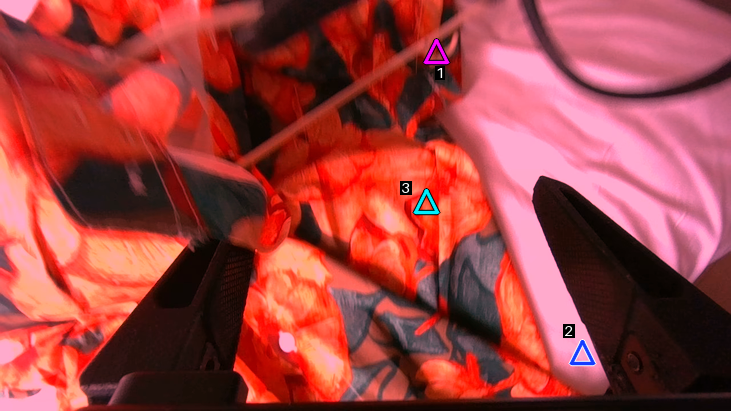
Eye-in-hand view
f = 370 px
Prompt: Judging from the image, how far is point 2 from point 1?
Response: From point 2 to point 1 it is 261 millimetres.

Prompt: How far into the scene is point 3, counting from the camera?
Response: The camera sees point 3 at a depth of 295 millimetres.

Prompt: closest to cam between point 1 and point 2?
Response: Looking at point 1 and point 2, the camera sits closer to point 2.

